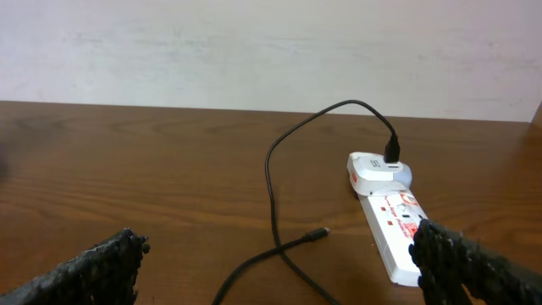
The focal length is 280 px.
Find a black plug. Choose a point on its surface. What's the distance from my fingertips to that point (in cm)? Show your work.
Where the fingertips would meet: pixel (267, 252), depth ~ 9.5 cm
Black plug: pixel (392, 151), depth ~ 33.6 cm
Ahead = object depth - fingertip depth = 33.6 - 9.5 = 24.1 cm
Right of the fingertips ~ 15.3 cm
Down from the fingertips ~ -3.5 cm
Total distance = sqrt(ahead**2 + right**2 + down**2) = sqrt(24.1**2 + 15.3**2 + (-3.5)**2) = 28.8 cm
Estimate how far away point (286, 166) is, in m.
0.43
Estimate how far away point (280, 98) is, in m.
0.60
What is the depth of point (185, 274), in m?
0.26
